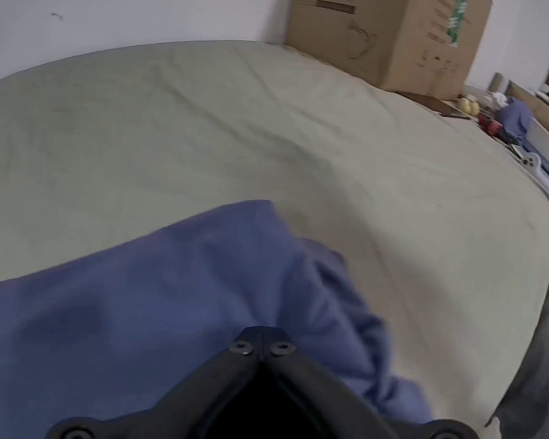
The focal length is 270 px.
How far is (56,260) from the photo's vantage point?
165mm

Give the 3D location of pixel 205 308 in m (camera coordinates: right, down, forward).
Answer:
(-0.040, 0.052, 0.148)

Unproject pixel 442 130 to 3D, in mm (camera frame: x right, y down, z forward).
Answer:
(401, -207, 537)

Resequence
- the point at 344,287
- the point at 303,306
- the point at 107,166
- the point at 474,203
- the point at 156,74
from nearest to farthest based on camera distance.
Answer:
the point at 303,306 < the point at 344,287 < the point at 107,166 < the point at 474,203 < the point at 156,74

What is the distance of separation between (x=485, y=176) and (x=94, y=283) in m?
0.597

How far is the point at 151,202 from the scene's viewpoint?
226 millimetres

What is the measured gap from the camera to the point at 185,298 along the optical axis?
14.9cm

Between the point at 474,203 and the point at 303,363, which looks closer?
the point at 303,363

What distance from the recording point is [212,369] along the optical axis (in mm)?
77

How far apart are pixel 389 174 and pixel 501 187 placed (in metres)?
0.298

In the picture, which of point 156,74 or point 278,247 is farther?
point 156,74

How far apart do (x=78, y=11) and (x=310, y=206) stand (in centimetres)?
103.4

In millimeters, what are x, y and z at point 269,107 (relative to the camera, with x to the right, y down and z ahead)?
(-7, -183, 415)

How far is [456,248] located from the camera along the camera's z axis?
254 millimetres

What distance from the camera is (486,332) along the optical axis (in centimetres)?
18.3

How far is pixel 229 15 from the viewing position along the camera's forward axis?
2.816 feet

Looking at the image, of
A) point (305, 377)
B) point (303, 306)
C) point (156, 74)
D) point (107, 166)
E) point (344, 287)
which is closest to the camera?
point (305, 377)

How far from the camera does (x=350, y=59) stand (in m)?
0.759

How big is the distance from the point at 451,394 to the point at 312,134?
13.54 inches

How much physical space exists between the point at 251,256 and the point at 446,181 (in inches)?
13.54

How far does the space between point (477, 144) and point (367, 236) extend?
21.85 inches

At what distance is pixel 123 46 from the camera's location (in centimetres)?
74.5
